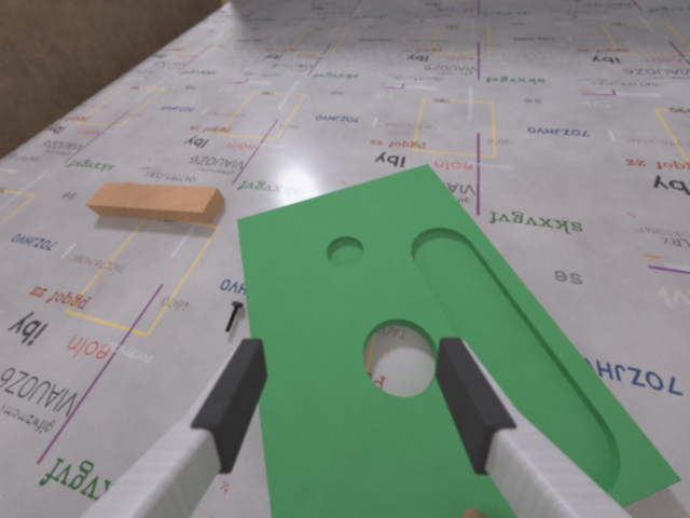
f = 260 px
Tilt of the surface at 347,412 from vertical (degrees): 90
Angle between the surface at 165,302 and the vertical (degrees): 90
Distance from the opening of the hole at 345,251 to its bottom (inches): 0.2
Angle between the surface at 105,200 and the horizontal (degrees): 2
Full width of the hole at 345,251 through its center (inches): 1.0
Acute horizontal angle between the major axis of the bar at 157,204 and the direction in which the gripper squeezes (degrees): 9
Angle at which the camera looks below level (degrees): 57
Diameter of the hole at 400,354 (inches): 1.5
